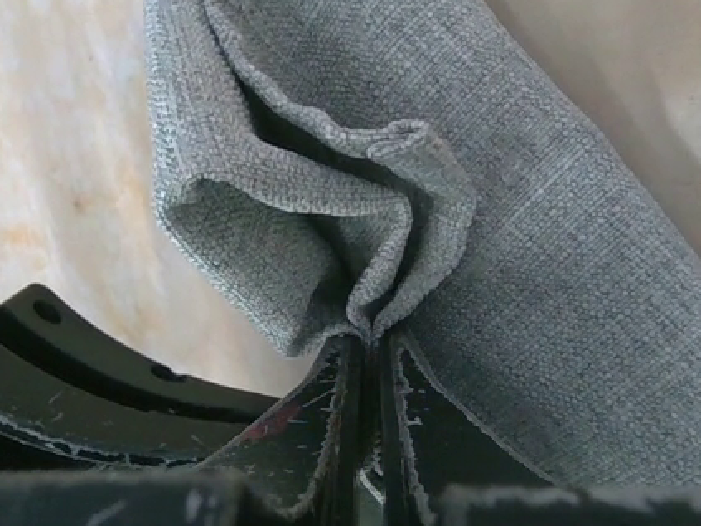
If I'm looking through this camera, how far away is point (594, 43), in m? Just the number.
0.126
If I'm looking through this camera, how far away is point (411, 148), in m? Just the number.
0.122
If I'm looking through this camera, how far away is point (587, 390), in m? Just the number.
0.128
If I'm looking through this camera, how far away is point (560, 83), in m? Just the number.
0.133
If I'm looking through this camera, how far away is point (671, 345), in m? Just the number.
0.118
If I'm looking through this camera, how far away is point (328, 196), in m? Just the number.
0.127
